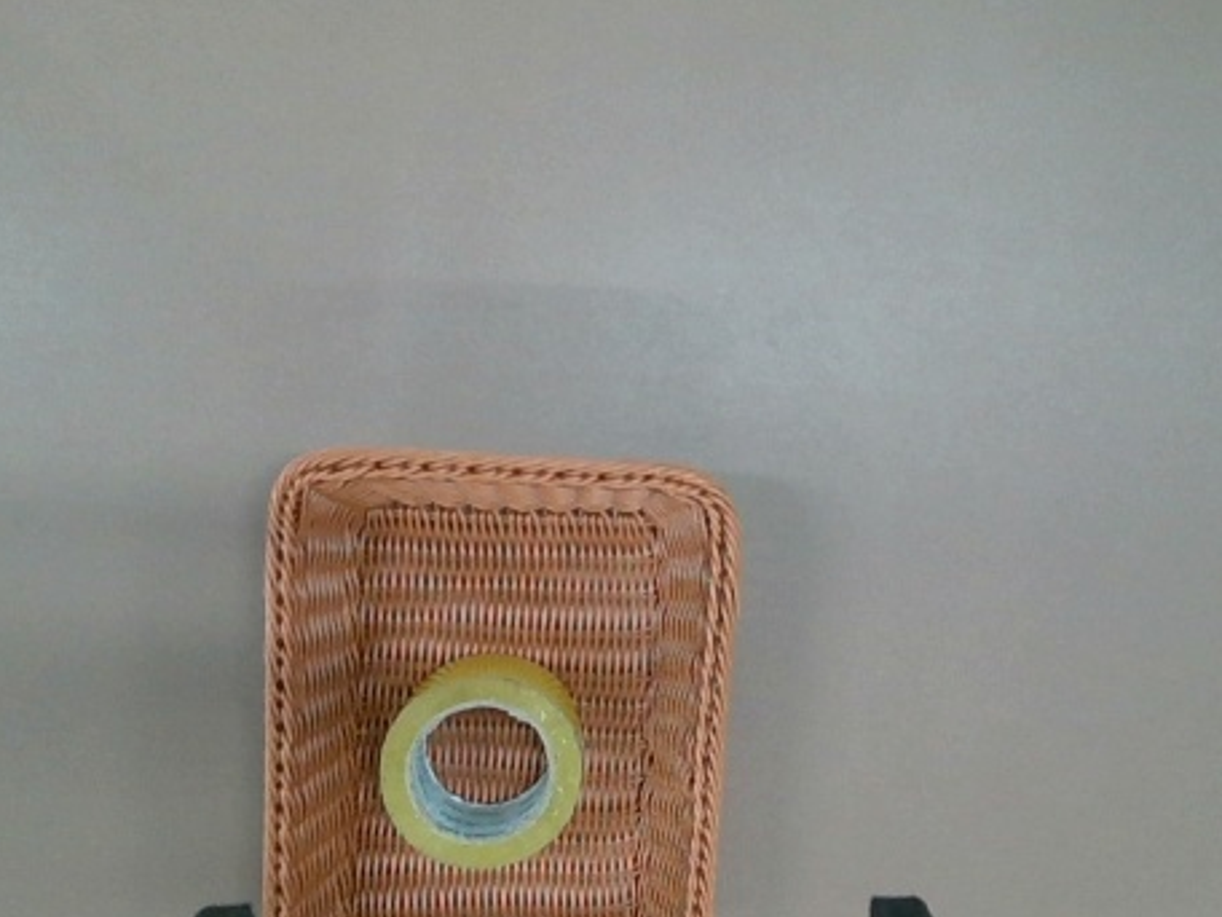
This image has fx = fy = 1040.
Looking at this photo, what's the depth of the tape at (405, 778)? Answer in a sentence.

From where the picture was taken, the tape at (405, 778) is about 56.2 centimeters away.

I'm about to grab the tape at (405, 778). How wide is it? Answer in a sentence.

Side to side, the width of the tape at (405, 778) is about 10.9 centimeters.

